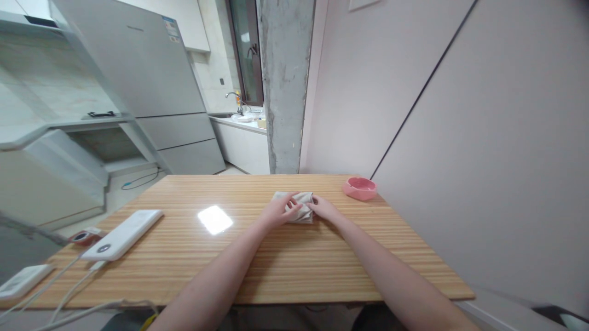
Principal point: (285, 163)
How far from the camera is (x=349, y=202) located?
487 mm

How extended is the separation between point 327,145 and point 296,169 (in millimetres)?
274

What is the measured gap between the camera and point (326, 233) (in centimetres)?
37.9

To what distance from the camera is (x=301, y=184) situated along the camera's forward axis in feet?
1.902

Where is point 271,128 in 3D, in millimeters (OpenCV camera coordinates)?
(-82, -270, 825)

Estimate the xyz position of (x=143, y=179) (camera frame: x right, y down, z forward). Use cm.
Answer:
(-178.0, 25.6, 177.6)

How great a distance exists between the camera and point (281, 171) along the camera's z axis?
3.316 ft

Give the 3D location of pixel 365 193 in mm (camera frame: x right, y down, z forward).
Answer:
(270, 131, 475)

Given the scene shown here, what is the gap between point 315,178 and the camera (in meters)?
0.606

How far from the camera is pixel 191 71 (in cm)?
113.6

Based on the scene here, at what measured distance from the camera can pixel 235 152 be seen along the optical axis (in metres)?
1.660

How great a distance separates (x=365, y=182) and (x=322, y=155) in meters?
0.272

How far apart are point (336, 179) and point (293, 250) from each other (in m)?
0.380

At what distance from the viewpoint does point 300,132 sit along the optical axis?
0.695 m

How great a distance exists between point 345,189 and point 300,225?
0.233 metres

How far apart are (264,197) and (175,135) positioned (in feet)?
4.068

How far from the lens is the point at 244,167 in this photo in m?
1.783
